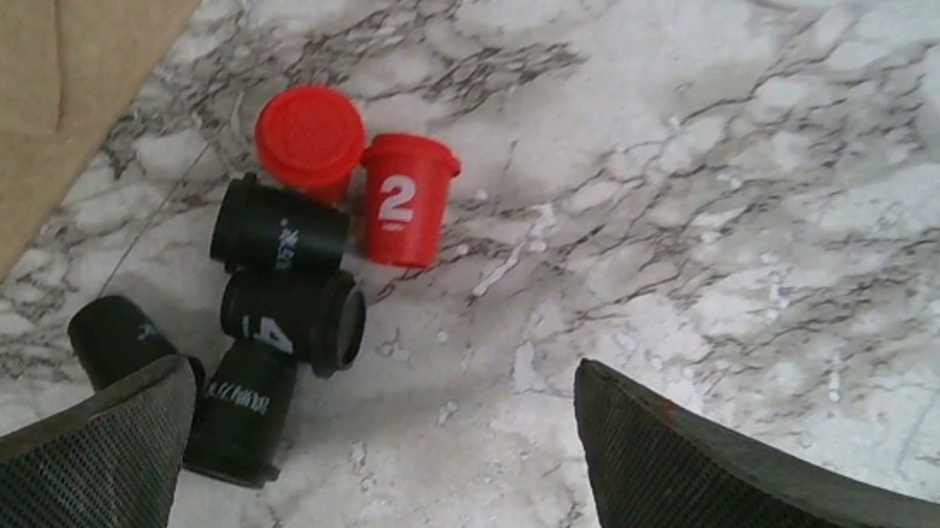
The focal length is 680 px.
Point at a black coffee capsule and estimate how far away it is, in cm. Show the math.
Position in the image: (310, 315)
Edges: (222, 325), (364, 325)
Size in the image = 364 - 222 = 142 px
Real size ≈ 4.7 cm
Depth = focal length × real size / size in the image = 680 × 4.7 / 142 = 22.5 cm
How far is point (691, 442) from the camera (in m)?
0.094
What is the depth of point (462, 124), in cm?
26.6
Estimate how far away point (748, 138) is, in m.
0.268
